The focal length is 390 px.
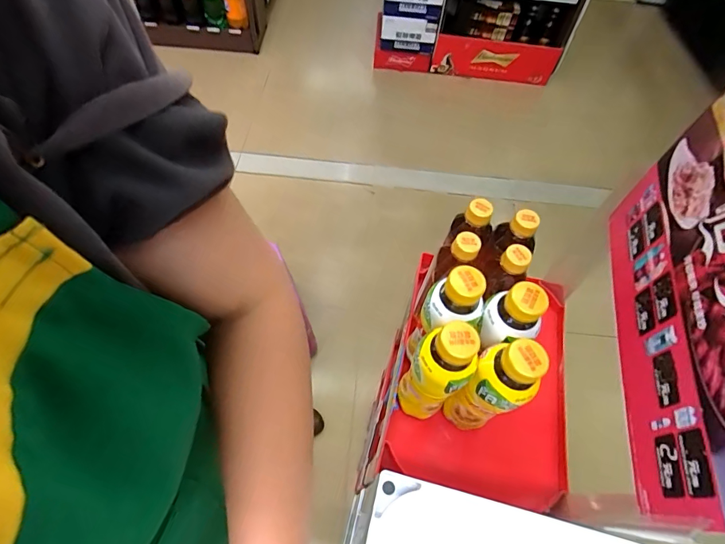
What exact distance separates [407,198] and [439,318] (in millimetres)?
1180

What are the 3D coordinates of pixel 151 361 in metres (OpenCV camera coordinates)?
(-0.091, 0.039, 0.171)

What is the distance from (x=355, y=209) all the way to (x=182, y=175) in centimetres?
150.2

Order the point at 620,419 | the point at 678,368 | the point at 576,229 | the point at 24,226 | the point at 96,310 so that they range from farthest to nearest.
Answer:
the point at 576,229 > the point at 620,419 > the point at 678,368 > the point at 96,310 > the point at 24,226

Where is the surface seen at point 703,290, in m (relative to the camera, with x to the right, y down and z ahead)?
(0.268, 0.014, 0.310)

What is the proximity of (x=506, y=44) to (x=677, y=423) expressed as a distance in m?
1.951

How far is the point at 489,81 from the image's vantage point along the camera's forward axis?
2032 mm

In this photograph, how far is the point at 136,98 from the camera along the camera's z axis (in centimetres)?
15.2

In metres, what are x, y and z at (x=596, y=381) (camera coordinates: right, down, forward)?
(0.804, 0.378, 1.357)

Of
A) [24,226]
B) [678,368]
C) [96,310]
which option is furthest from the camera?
[678,368]

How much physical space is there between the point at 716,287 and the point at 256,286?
0.337m

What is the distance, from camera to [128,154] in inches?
5.95

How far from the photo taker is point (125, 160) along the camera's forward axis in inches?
5.94

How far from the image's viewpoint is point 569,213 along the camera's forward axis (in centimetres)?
160.8

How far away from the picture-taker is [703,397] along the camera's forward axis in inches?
11.26

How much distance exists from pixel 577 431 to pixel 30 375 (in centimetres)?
159.3

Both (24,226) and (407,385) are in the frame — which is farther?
(407,385)

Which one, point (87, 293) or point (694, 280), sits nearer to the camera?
point (87, 293)

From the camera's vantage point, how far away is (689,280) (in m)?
0.325

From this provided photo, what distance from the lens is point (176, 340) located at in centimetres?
18.4

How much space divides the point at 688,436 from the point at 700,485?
0.109 ft

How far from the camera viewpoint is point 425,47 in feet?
6.460

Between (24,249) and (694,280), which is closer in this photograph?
(24,249)
